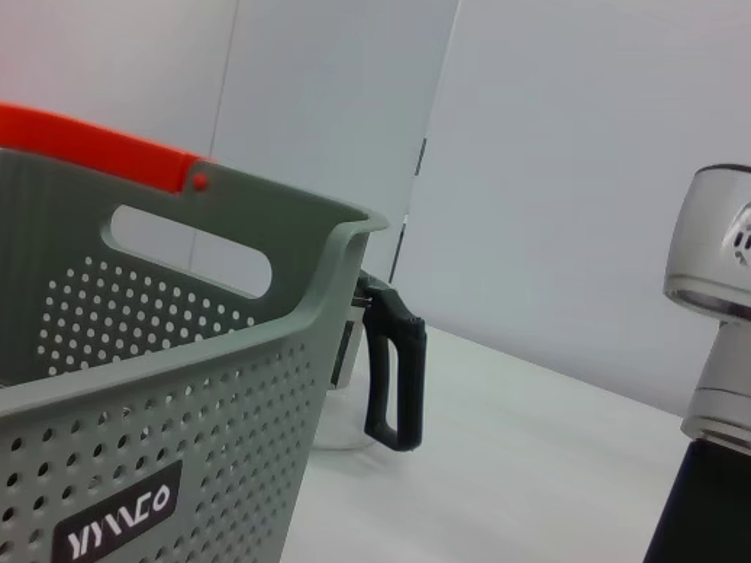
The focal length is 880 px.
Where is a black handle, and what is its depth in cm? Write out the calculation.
Pixel: (389, 319)
Opposite edges: (392, 290), (397, 451)
Size in pixels = √((397 − 392)² + (451 − 290)²) = 161 px
True size ≈ 11.0 cm
Distance = focal length × true size ÷ size in pixels = 880 × 11.0 ÷ 161 = 60.1 cm
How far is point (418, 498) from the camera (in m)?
0.581
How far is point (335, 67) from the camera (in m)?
0.808
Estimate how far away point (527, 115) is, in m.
0.960
